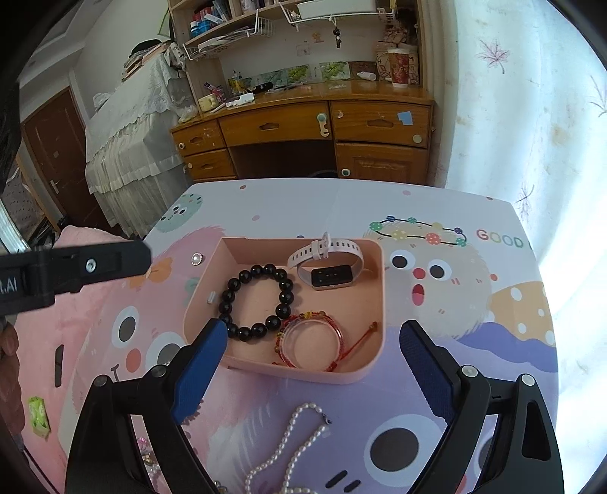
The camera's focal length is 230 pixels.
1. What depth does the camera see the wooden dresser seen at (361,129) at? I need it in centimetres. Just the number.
69.4
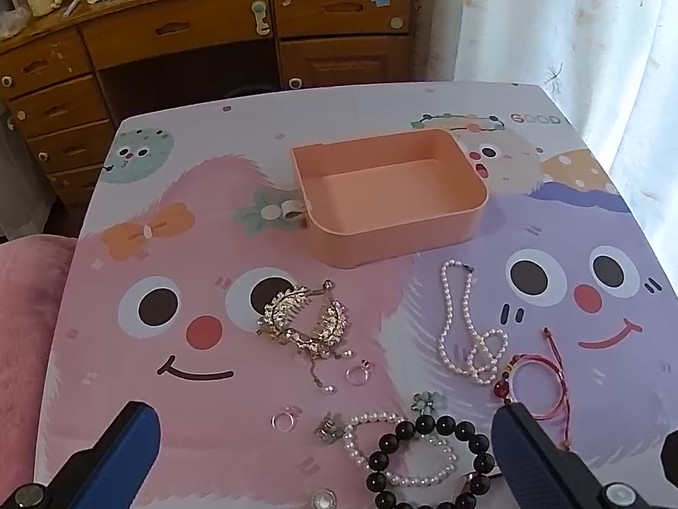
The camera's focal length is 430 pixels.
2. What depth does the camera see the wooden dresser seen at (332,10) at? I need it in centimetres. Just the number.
87.9
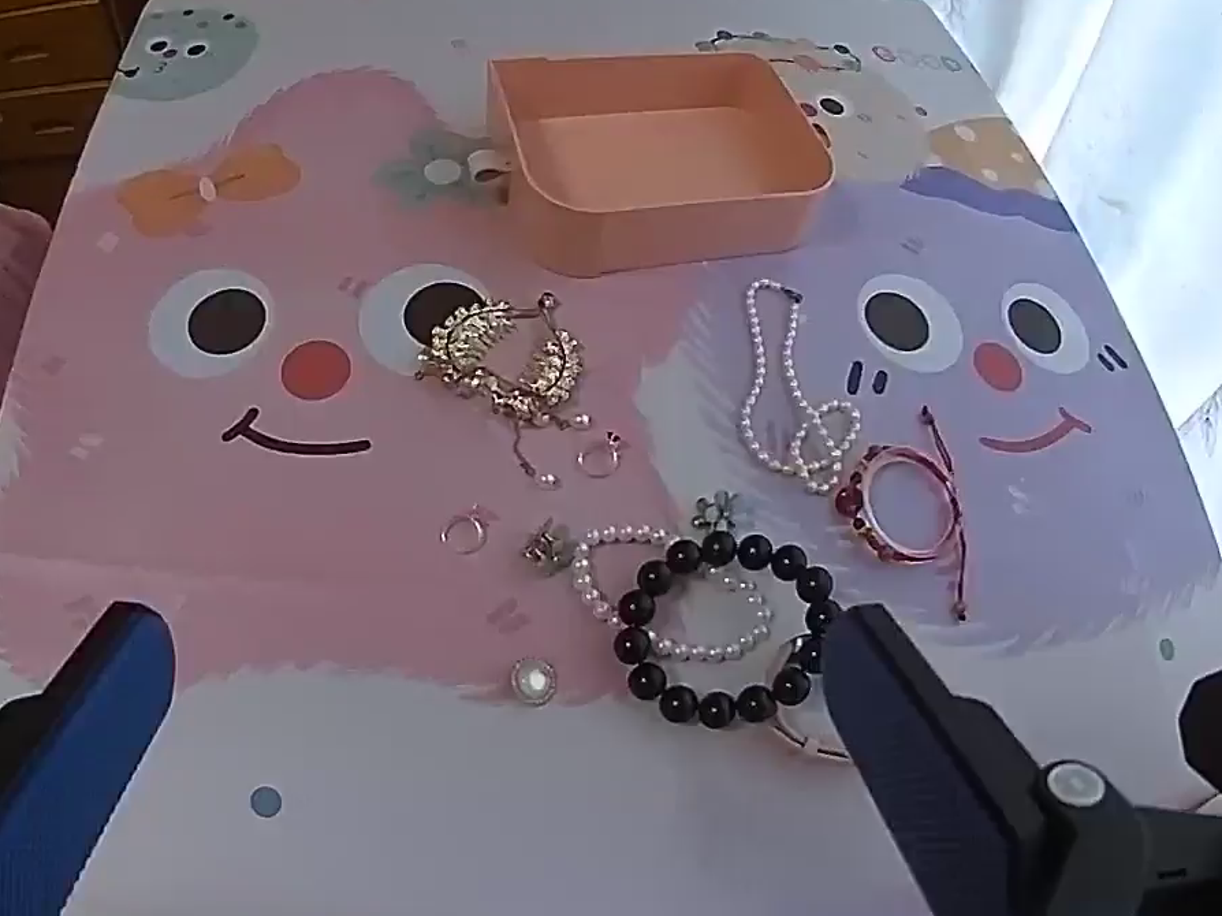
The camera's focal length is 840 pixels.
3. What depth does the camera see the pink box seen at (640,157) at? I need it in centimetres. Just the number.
48.9
